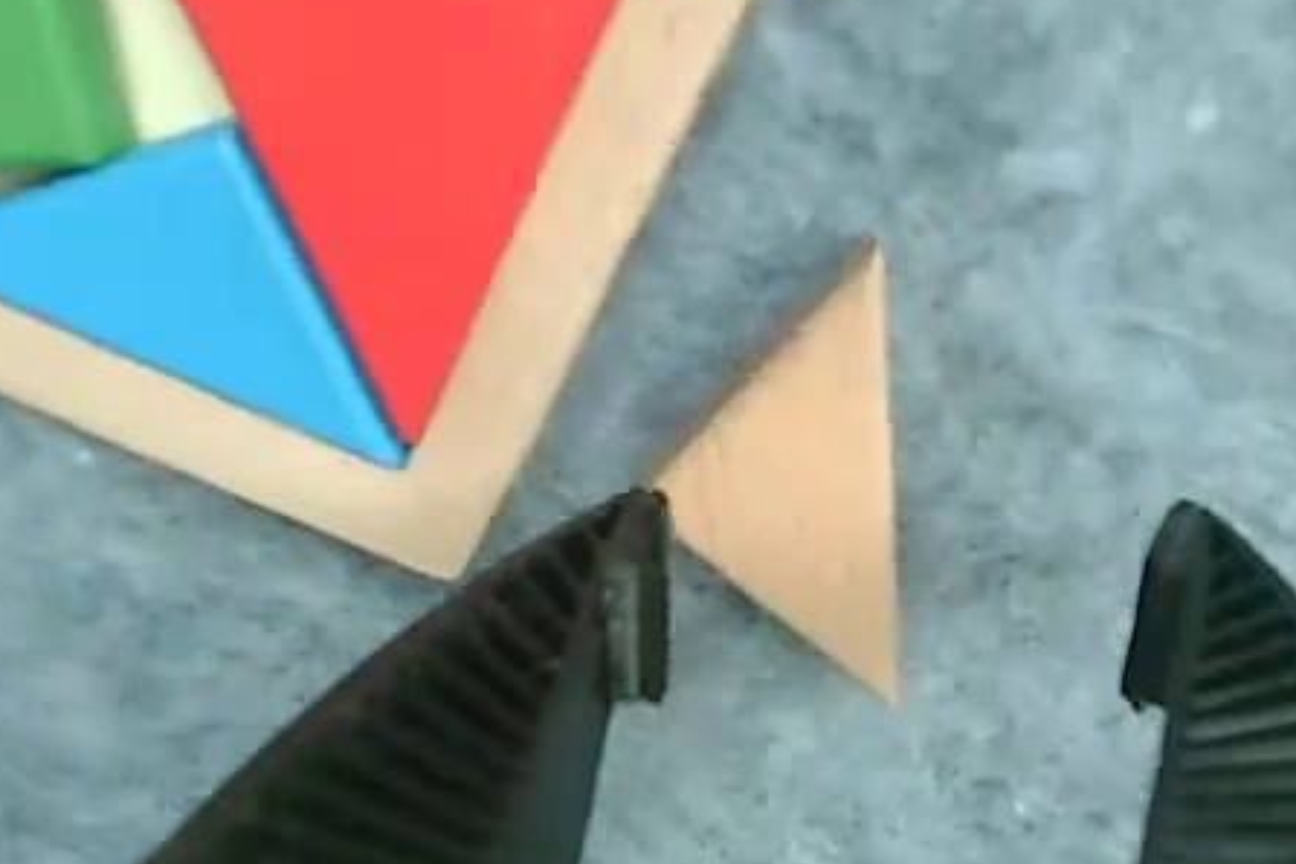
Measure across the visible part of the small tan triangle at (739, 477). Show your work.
Physical size ≈ 2.3 cm
Endpoints: (656, 482), (891, 470)
Size in pixels = √((891 - 656)² + (482 - 470)²) = 235 px
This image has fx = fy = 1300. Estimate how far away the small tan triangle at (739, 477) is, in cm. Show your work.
Distance = focal length × physical size / size in pixels = 1300 × 2.3 / 235 = 12.7 cm
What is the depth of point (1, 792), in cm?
15.2
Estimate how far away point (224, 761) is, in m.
0.149
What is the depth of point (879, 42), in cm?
11.6
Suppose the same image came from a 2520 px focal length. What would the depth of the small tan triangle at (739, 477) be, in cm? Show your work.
Distance = focal length × physical size / size in pixels = 2520 × 2.3 / 235 = 24.7 cm
